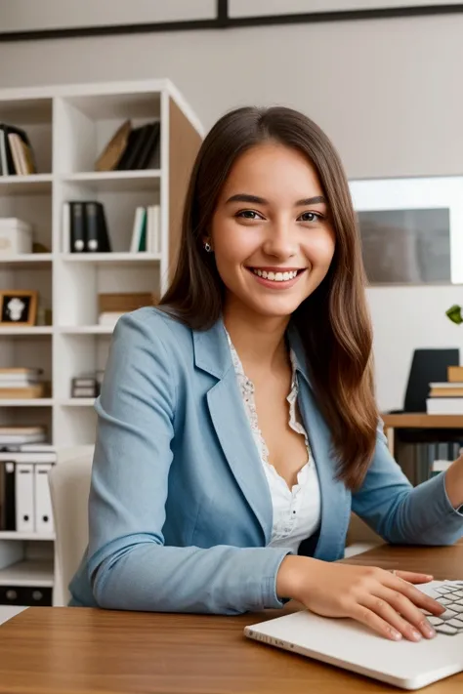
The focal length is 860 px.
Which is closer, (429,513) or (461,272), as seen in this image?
(429,513)

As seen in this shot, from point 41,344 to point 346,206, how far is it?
2905 mm

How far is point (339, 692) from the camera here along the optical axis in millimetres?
667

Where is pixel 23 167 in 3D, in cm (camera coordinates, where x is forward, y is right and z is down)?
(377, -91, -79)

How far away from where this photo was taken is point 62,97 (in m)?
3.66

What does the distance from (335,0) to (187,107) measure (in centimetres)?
81

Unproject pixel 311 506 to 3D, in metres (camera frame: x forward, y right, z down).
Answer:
(1.35, 0.13, 0.25)

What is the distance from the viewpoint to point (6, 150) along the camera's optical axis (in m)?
3.78

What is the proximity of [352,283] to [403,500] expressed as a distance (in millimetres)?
367

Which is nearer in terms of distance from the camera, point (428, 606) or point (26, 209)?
point (428, 606)

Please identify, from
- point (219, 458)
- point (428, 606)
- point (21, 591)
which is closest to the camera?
point (428, 606)

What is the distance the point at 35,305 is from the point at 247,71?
1425 mm

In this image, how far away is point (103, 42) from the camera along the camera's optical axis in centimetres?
402

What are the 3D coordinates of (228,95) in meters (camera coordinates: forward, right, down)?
(3.92, -0.02, -1.15)

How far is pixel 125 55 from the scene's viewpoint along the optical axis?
4.00 metres

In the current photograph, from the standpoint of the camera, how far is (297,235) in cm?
129

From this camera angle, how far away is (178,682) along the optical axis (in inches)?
27.0

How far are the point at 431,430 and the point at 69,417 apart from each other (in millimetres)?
1518

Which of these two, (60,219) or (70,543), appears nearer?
(70,543)

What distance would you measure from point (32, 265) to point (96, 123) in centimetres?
73

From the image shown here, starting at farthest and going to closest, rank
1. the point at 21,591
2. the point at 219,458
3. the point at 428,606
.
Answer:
the point at 21,591 > the point at 219,458 > the point at 428,606

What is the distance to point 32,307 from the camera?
12.3 feet

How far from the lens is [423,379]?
11.8ft
